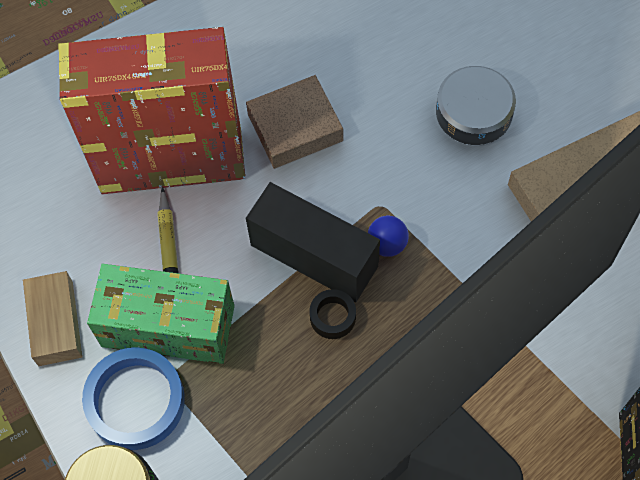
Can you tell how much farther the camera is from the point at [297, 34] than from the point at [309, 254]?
18.2 cm

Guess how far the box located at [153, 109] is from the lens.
112.0 cm

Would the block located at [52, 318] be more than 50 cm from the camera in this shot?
Yes

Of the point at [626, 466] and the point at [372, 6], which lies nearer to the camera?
The point at [626, 466]

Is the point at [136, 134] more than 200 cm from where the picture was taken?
No

